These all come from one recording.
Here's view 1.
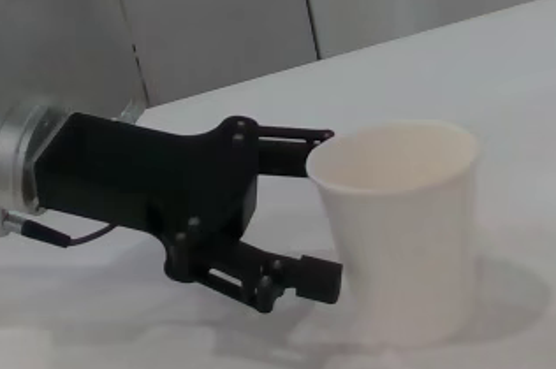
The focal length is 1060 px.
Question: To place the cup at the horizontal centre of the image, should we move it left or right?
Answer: left

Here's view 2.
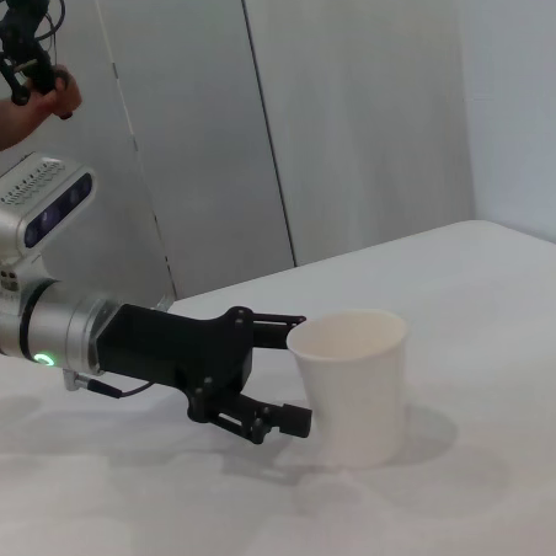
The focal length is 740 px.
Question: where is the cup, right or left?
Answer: right

